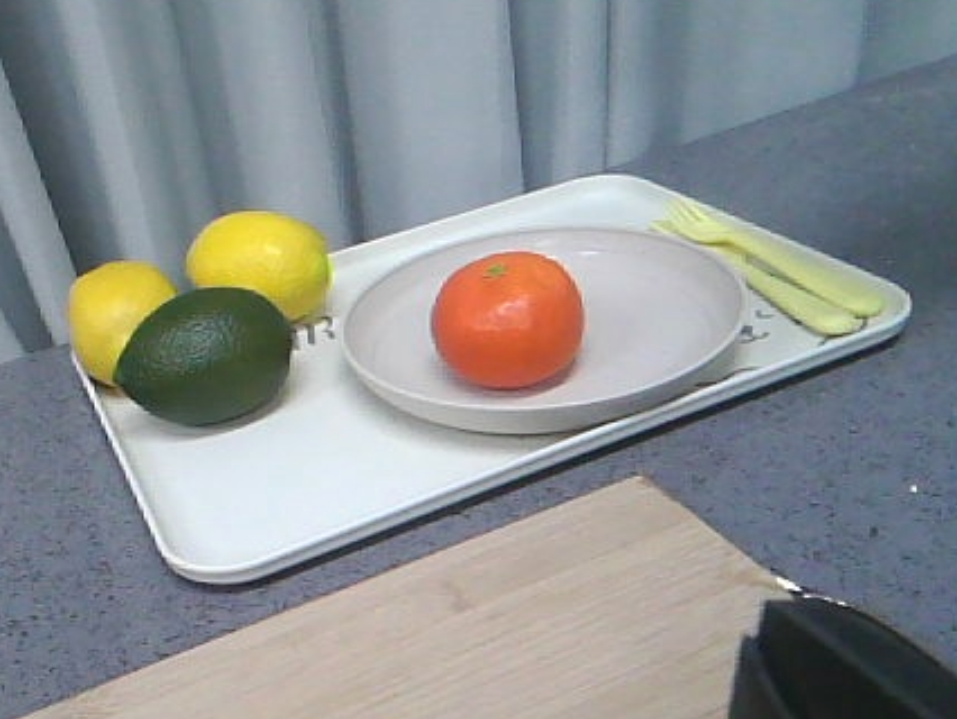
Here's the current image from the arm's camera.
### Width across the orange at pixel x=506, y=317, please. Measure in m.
The physical width of the orange at pixel x=506, y=317 comes out to 0.069 m.

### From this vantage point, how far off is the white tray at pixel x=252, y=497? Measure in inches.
The white tray at pixel x=252, y=497 sits 19.2 in from the camera.

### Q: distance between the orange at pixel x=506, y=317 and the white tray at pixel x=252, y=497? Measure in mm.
The orange at pixel x=506, y=317 and the white tray at pixel x=252, y=497 sit about 139 mm from each other.

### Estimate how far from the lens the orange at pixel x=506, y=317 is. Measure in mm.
The estimated depth of the orange at pixel x=506, y=317 from the camera is 492 mm.

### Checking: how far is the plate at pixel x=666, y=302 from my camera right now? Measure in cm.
Measured from the camera, the plate at pixel x=666, y=302 is 57.9 cm away.

